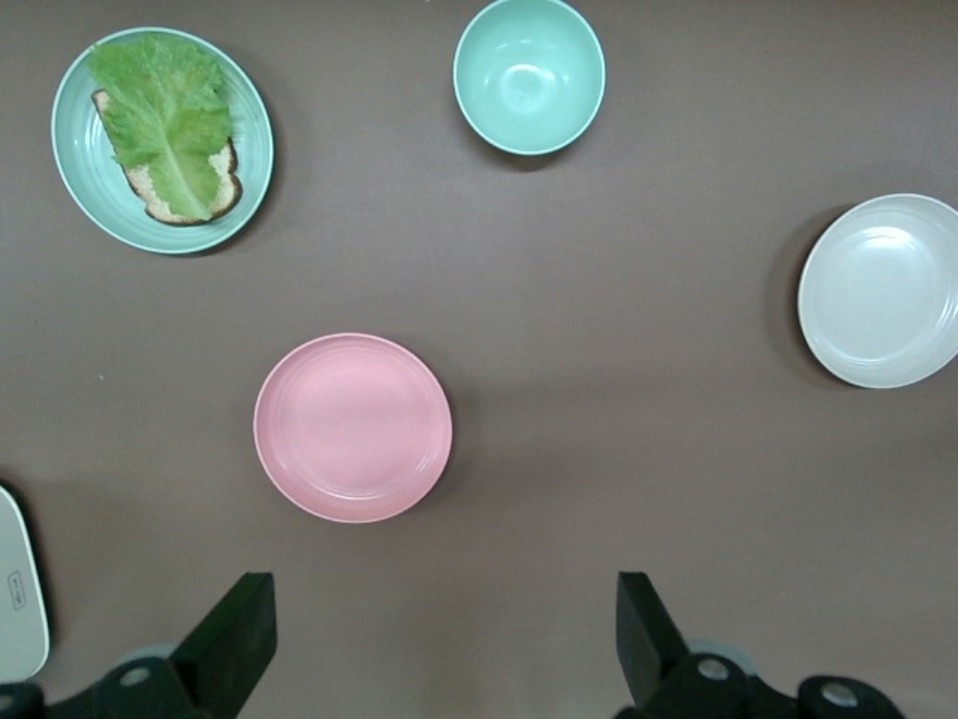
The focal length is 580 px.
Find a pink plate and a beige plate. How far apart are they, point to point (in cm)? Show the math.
Pink plate: pixel (352, 426), depth ~ 60.4 cm
Beige plate: pixel (880, 292), depth ~ 59.7 cm
Offset in the image plane ~ 56.6 cm
Depth offset = 60.4 - 59.7 = 0.7 cm
Distance = sqrt(offset in the image plane**2 + depth offset**2) = sqrt(56.6**2 + 0.7**2) = 56.6 cm
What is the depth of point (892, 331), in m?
0.603
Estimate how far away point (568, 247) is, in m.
0.586
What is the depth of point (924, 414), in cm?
63.0
